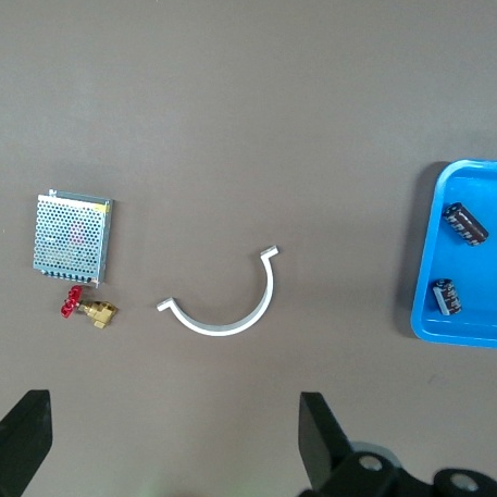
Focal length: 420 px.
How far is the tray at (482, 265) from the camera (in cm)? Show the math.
Physical size ≈ 26.1 cm
Endpoints: (477, 344), (491, 161)
Size in the image = sqrt((491 - 477)^2 + (344 - 161)^2) = 184 px
Depth = focal length * physical size / size in the image = 420 * 26.1 / 184 = 59.6 cm
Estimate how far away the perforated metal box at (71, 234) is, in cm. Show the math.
Physical size ≈ 12.6 cm
Endpoints: (66, 278), (76, 193)
Size in the image = sqrt((76 - 66)^2 + (278 - 193)^2) = 86 px
Depth = focal length * physical size / size in the image = 420 * 12.6 / 86 = 61.5 cm
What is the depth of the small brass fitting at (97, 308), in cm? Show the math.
Physical size ≈ 4.4 cm
Endpoints: (89, 301), (110, 320)
Size in the image = sqrt((110 - 89)^2 + (320 - 301)^2) = 28 px
Depth = focal length * physical size / size in the image = 420 * 4.4 / 28 = 66.0 cm
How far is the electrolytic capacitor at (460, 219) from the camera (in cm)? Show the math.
Physical size ≈ 6.5 cm
Endpoints: (449, 207), (481, 242)
Size in the image = sqrt((481 - 449)^2 + (242 - 207)^2) = 47 px
Depth = focal length * physical size / size in the image = 420 * 6.5 / 47 = 58.1 cm
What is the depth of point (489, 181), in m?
0.593
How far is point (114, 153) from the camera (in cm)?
61.5
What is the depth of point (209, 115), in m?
0.598
